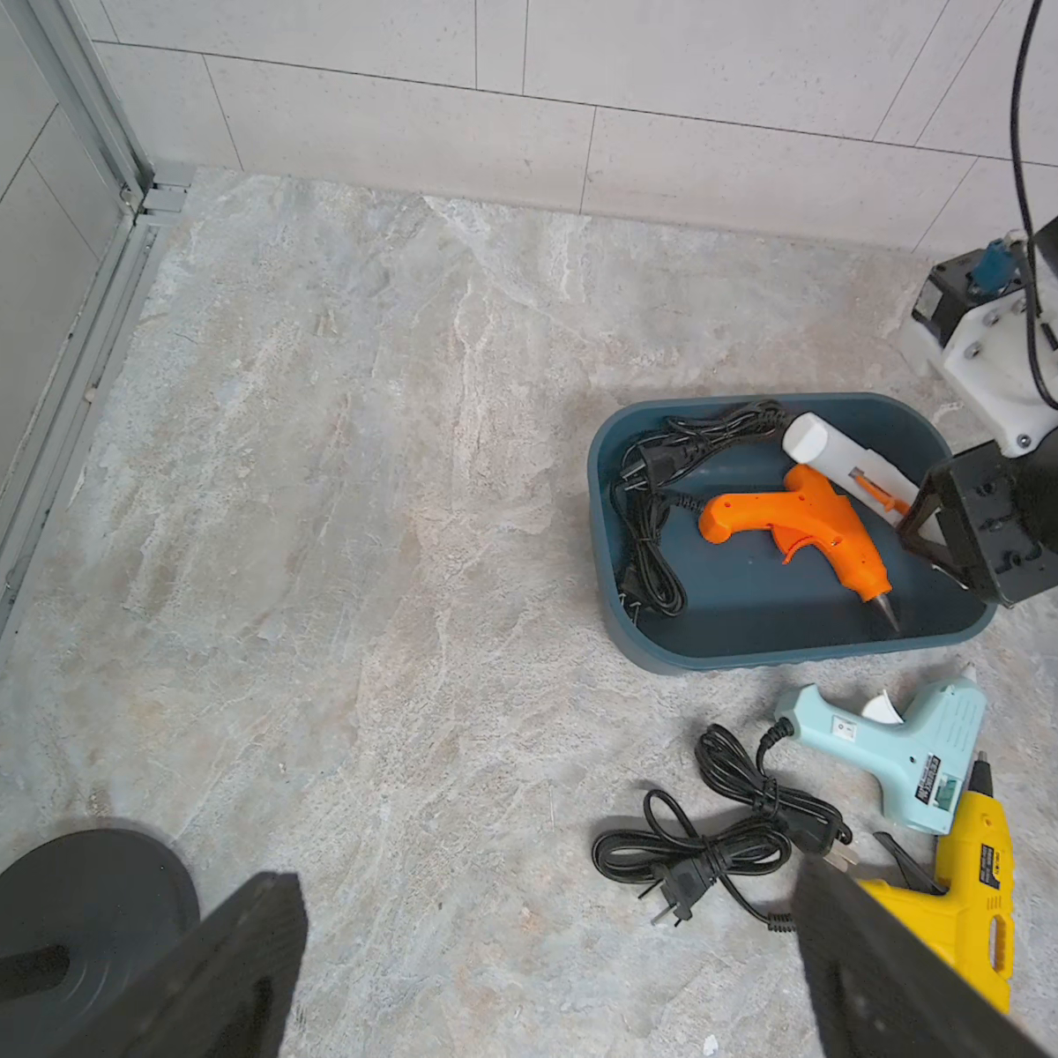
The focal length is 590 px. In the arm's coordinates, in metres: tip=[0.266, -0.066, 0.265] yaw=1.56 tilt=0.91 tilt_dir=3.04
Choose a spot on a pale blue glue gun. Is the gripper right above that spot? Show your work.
Pale blue glue gun: at (912, 743)
Where the gripper would land: (498, 862)
Offset right in the picture ~ 0.240 m
Offset up in the picture ~ 0.059 m
Picture right, in the arm's axes = (cos(yaw), sin(yaw)) = (cos(1.56), sin(1.56)) = (0.011, 1.000)
Picture up, in the arm's axes = (-sin(yaw), cos(yaw)) = (-1.000, 0.011)
Move = offset right * picture right + offset up * picture up = 0.240 * (0.011, 1.000) + 0.059 * (-1.000, 0.011) = (-0.056, 0.241) m
New position = tip + move = (0.266, -0.066) + (-0.056, 0.241) = (0.210, 0.175) m
Length of the move = sqrt((-0.056)**2 + 0.241**2) = 0.247 m
Lined up (within 0.02 m)? 0.247 >= 0.02, so no
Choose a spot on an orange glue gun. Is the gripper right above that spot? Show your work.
Orange glue gun: at (793, 530)
Where the gripper would land: (498, 862)
Offset right in the picture ~ 0.193 m
Offset up in the picture ~ 0.190 m
Picture right, in the arm's axes = (cos(yaw), sin(yaw)) = (cos(1.56), sin(1.56)) = (0.011, 1.000)
Picture up, in the arm's axes = (-sin(yaw), cos(yaw)) = (-1.000, 0.011)
Move = offset right * picture right + offset up * picture up = 0.193 * (0.011, 1.000) + 0.190 * (-1.000, 0.011) = (-0.188, 0.195) m
New position = tip + move = (0.266, -0.066) + (-0.188, 0.195) = (0.078, 0.129) m
Length of the move = sqrt((-0.188)**2 + 0.195**2) = 0.271 m
Lined up (within 0.02 m)? 0.271 >= 0.02, so no
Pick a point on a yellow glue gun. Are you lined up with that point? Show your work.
Yellow glue gun: at (977, 878)
Where the gripper would land: (498, 862)
Offset right in the picture ~ 0.261 m
Offset up in the picture ~ -0.008 m
Picture right, in the arm's axes = (cos(yaw), sin(yaw)) = (cos(1.56), sin(1.56)) = (0.011, 1.000)
Picture up, in the arm's axes = (-sin(yaw), cos(yaw)) = (-1.000, 0.011)
Move = offset right * picture right + offset up * picture up = 0.261 * (0.011, 1.000) + (-0.008) * (-1.000, 0.011) = (0.011, 0.261) m
New position = tip + move = (0.266, -0.066) + (0.011, 0.261) = (0.277, 0.195) m
Length of the move = sqrt(0.011**2 + 0.261**2) = 0.261 m
Lined up (within 0.02 m)? 0.261 >= 0.02, so no
